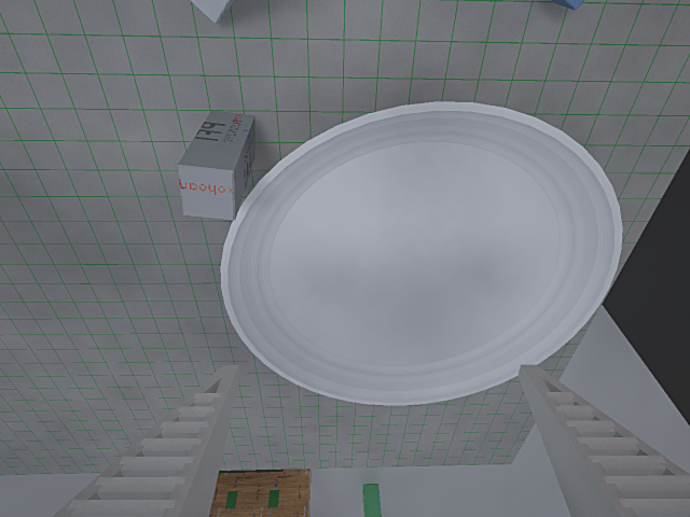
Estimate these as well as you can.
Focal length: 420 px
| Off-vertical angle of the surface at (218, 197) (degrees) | 90 |
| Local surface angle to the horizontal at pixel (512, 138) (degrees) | 37 |
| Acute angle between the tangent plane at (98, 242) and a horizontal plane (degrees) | 0 |
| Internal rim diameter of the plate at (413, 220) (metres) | 0.250 |
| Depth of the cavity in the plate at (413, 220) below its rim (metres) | 0.020 |
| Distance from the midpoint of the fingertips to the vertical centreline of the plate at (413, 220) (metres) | 0.103 |
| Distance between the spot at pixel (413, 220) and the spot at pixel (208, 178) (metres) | 0.136 |
